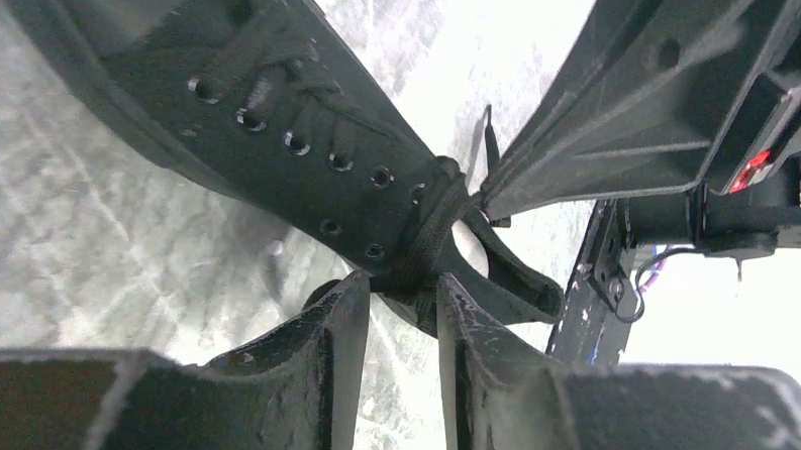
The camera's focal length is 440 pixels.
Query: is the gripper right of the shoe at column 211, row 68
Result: Yes.
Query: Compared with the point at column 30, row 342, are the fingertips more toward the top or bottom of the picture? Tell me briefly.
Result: The fingertips are nearer the top of the picture than the point at column 30, row 342.
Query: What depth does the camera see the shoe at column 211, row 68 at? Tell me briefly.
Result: About 13.0 cm.
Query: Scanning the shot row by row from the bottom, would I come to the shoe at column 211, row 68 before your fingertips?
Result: No.
